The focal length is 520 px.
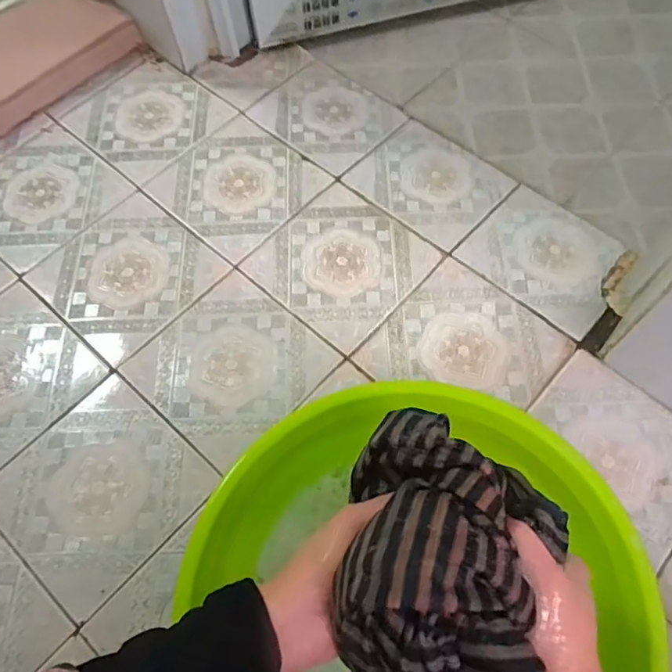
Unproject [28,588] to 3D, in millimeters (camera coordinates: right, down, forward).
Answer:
(-323, 266, 534)

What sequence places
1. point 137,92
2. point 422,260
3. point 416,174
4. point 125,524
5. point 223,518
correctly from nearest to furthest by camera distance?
point 223,518
point 125,524
point 422,260
point 416,174
point 137,92

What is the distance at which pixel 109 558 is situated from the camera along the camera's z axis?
542mm

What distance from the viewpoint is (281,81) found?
0.880m

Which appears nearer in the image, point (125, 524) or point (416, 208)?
point (125, 524)

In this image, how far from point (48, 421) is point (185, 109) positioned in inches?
20.92

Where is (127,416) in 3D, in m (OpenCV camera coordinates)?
(-0.246, 0.097, 0.614)

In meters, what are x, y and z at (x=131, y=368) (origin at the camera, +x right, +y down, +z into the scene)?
(-0.254, 0.041, 0.650)

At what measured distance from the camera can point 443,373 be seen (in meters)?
0.626

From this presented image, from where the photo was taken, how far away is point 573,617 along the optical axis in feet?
0.849

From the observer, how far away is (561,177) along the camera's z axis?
79.4 cm

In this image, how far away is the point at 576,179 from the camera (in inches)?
31.02

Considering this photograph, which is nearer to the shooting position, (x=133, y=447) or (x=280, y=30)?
(x=133, y=447)

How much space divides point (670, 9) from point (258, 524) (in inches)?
44.67

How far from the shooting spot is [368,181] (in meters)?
0.775

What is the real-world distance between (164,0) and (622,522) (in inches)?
35.62

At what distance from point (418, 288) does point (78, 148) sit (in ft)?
1.876

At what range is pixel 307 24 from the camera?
0.894 m

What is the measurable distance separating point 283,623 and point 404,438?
0.122 metres

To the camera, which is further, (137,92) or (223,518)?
(137,92)

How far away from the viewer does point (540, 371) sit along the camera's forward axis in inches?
24.43

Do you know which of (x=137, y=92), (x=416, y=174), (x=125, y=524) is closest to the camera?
(x=125, y=524)

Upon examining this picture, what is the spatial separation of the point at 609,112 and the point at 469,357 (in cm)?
52.0
